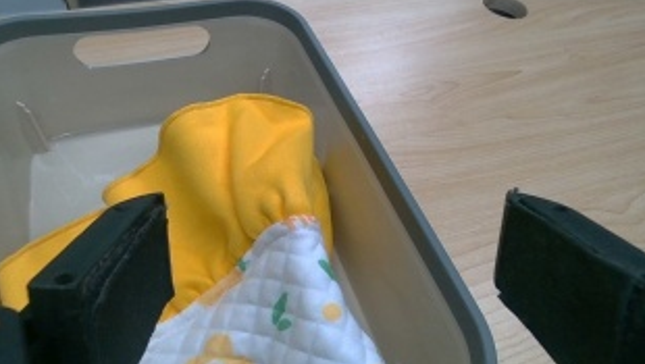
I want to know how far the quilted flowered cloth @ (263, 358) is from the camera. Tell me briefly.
Somewhere near 17.8 cm.

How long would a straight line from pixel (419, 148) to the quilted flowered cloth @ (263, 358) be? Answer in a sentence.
The distance is about 22.1 cm.

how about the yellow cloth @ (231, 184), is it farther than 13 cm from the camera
Yes.

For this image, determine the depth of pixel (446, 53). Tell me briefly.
44.0 cm.

